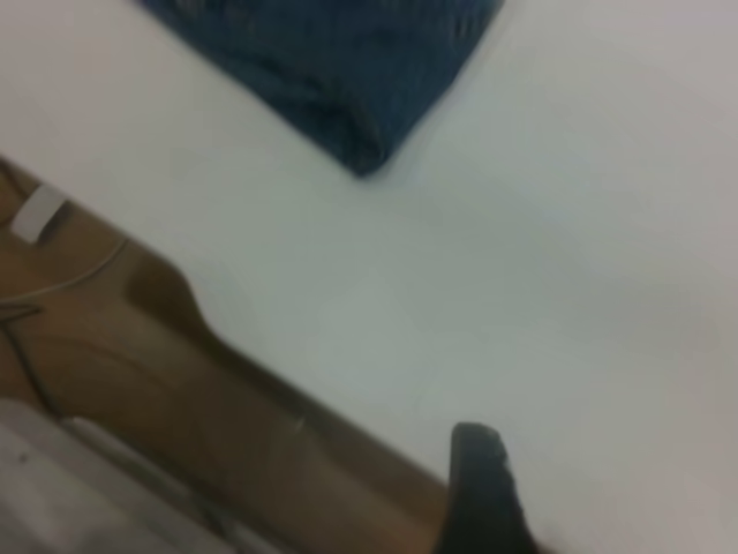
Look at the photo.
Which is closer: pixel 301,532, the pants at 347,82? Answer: the pants at 347,82
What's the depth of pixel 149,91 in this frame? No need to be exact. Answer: I'd say 0.46 meters.
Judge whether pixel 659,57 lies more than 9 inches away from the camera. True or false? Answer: True
